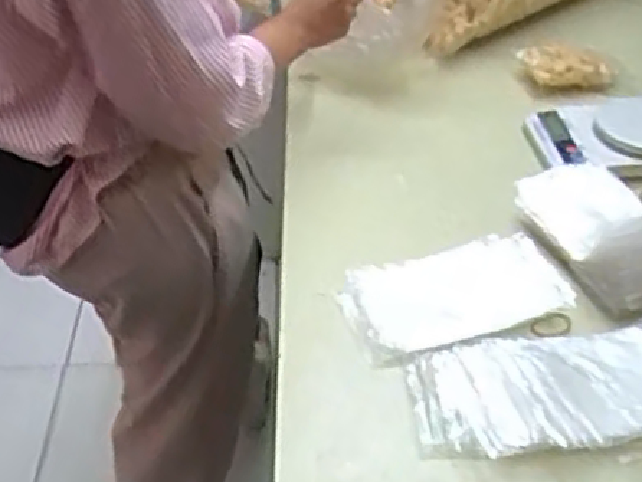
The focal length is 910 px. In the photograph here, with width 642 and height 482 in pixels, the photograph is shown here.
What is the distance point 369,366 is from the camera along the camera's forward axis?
756 millimetres

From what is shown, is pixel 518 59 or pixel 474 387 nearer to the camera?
pixel 474 387

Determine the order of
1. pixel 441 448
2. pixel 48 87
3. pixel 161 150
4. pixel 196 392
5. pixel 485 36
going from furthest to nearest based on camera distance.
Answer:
pixel 485 36 > pixel 196 392 > pixel 161 150 > pixel 48 87 > pixel 441 448

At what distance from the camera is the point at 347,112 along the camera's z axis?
1.08m

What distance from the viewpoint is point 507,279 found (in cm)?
81.5

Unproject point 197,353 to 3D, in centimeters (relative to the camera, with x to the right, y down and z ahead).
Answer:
(-13.9, 12.7, 104.6)

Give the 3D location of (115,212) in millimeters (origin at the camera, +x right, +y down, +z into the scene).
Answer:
(-193, -27, 877)

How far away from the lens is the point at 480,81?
1149 millimetres

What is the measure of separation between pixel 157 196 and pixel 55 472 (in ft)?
3.49

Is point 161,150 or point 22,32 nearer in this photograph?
point 22,32

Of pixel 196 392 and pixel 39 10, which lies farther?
pixel 196 392

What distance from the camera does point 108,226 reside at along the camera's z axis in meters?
0.88

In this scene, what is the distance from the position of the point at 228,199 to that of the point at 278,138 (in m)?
0.13

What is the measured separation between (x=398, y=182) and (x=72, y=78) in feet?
1.19

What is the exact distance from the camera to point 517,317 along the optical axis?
2.603ft

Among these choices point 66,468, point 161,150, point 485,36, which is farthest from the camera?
point 66,468

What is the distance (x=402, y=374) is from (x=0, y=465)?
4.194 ft

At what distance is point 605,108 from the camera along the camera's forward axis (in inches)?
41.51

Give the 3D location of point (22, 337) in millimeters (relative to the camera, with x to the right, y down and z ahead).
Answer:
(-588, 191, 1838)

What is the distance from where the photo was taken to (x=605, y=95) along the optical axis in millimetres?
1119

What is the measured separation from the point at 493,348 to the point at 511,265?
12.2 centimetres

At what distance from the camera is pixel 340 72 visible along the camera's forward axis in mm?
1134

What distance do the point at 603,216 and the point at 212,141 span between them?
1.249 feet
